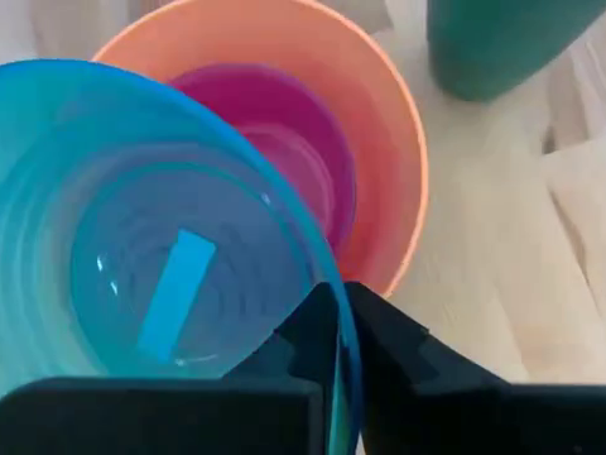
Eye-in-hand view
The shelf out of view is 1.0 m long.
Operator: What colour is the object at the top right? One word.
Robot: Green
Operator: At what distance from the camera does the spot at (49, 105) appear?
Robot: 10.9 centimeters
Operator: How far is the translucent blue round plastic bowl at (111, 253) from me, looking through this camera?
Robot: 14.2 centimeters
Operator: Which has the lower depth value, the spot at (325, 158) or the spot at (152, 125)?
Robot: the spot at (152, 125)
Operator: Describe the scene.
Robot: A translucent blue round container is held close to the camera by a dark gripper, with a small bright blue rectangle visible in it. Behind it, an orange round container with a magenta one inside rests on a light wooden surface. Part of a dark green object shows at the top right.
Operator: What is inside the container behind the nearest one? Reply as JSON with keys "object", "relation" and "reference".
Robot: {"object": "magenta round container", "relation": "in", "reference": "orange round container"}
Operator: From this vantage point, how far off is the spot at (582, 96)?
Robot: 22.6 centimeters
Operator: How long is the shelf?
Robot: The shelf is 1.0 m long.
